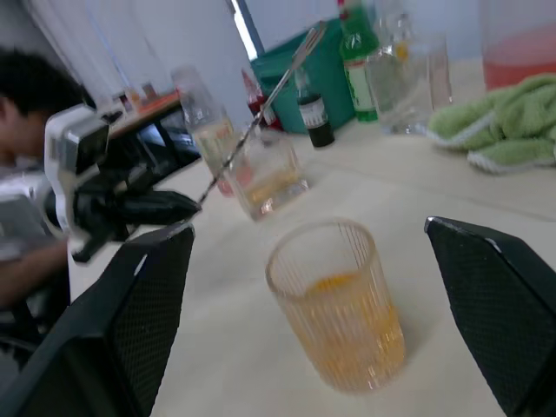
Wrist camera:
Prompt: From where this photo was taken, how far away is pixel column 347, row 247? Report lengths in metres. A rough figure will do.
Response: approx. 0.22 m

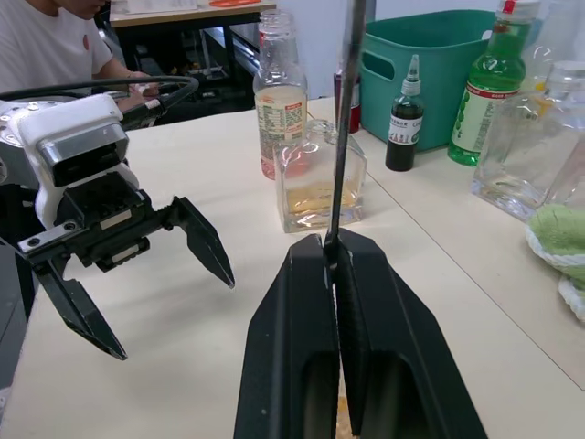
Prompt: From where this photo was taken, how far away is pixel column 30, row 50? Report lengths in metres. A rough figure will do.
Response: approx. 0.86 m

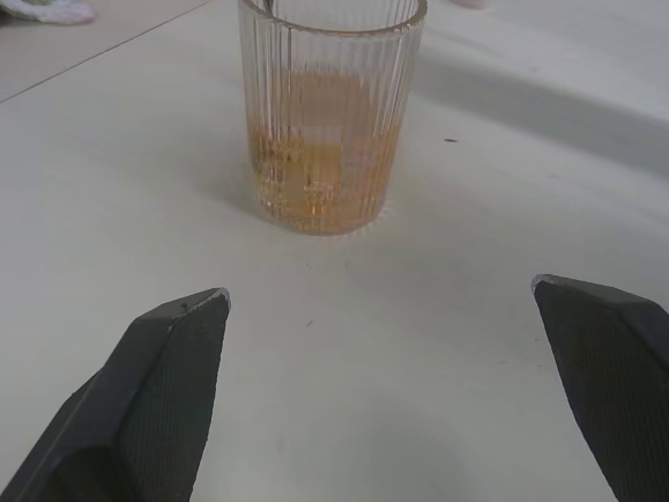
Prompt: From where this photo was taken, how far away is pixel column 354, row 206? Report lengths in metres. A rough figure will do.
Response: approx. 0.21 m

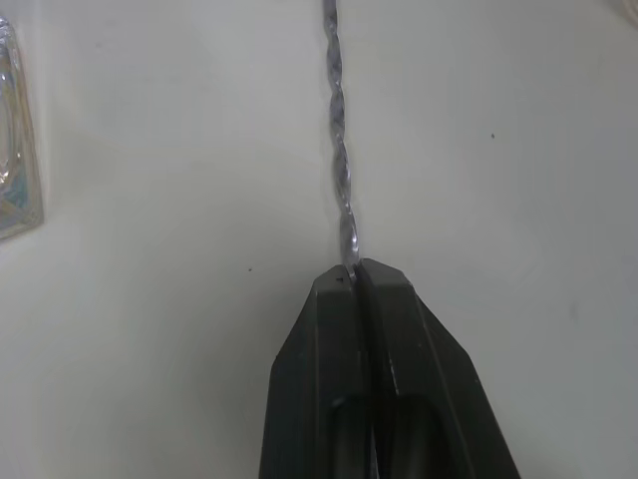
Prompt: From where this photo was taken, how far away is pixel column 40, row 240? Report lengths in metres. A rough figure will do.
Response: approx. 0.11 m

